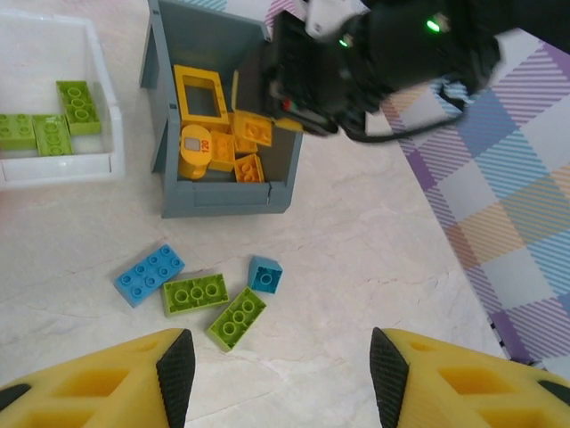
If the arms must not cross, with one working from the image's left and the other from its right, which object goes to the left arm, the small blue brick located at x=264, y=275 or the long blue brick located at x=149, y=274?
the long blue brick
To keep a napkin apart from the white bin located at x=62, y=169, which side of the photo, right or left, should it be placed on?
right
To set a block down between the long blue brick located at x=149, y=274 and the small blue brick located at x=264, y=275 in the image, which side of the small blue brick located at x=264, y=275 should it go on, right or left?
left
